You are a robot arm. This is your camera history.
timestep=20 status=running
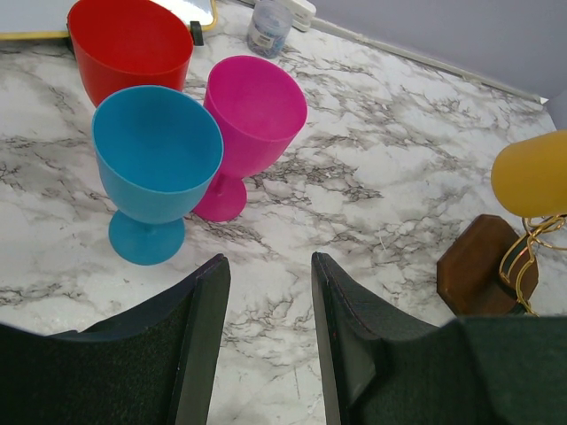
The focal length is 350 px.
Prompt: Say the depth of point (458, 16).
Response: 65.0 cm

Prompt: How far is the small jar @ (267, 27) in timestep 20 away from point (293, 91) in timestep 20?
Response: 26.3 cm

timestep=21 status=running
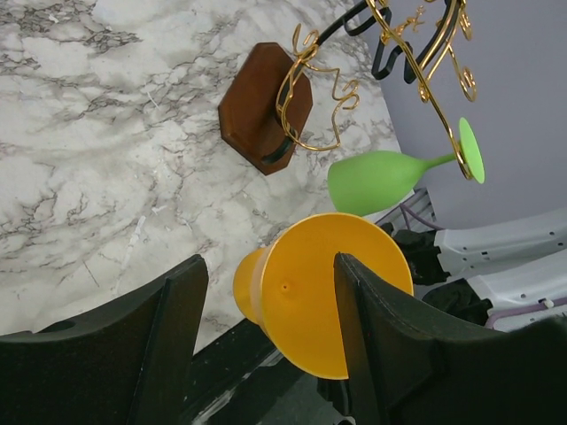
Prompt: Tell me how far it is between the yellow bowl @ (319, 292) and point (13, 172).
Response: 30.6 cm

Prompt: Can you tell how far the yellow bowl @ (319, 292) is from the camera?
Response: 20.4 cm

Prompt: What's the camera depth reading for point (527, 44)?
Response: 64.2 cm

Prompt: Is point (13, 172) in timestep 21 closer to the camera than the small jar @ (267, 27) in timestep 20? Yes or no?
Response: yes

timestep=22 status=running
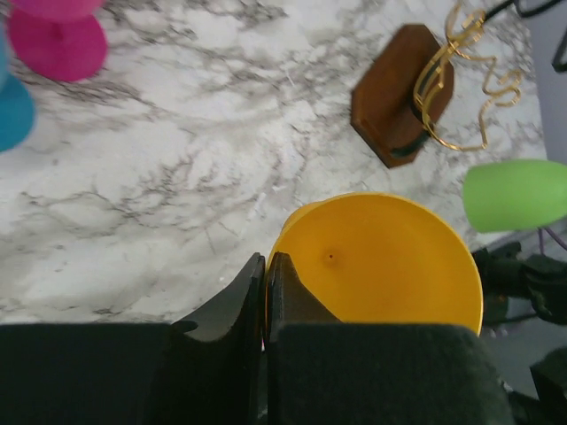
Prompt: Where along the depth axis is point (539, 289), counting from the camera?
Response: 48.3 cm

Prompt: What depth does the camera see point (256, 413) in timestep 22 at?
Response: 8.2 cm

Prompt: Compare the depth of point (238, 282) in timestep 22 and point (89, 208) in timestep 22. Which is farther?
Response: point (89, 208) in timestep 22

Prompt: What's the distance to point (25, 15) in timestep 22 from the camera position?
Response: 29.0 cm

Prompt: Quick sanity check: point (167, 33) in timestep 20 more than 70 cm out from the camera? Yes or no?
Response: no

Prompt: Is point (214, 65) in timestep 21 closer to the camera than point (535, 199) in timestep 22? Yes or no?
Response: no

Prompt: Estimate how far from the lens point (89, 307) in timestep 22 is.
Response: 31.3 cm

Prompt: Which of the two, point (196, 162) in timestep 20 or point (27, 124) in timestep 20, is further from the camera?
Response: point (27, 124) in timestep 20

